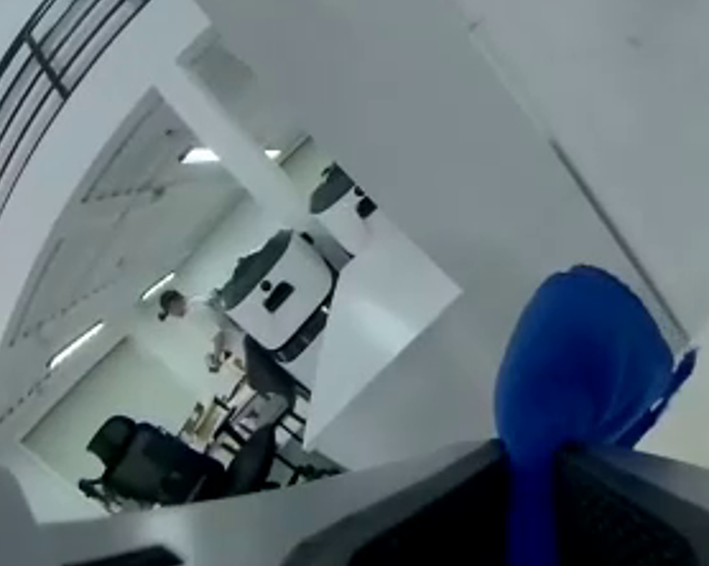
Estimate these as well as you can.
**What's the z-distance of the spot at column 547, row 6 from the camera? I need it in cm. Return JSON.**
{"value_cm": 27.1}

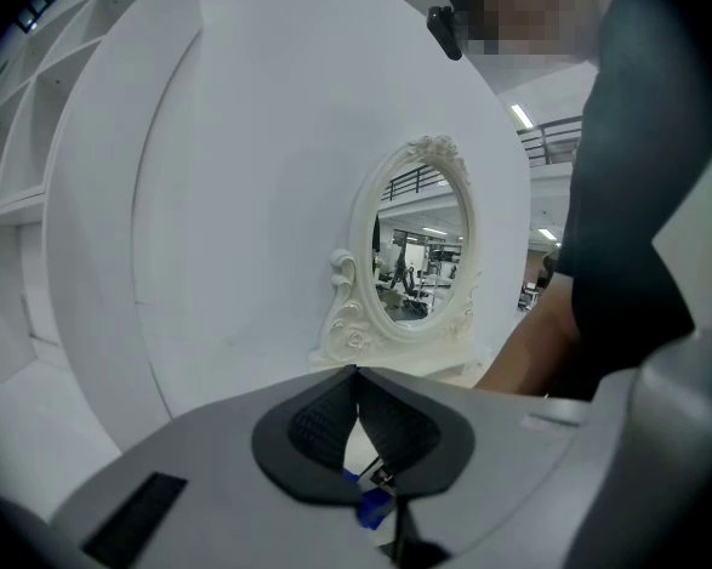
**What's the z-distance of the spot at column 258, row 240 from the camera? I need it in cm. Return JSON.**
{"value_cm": 40.5}

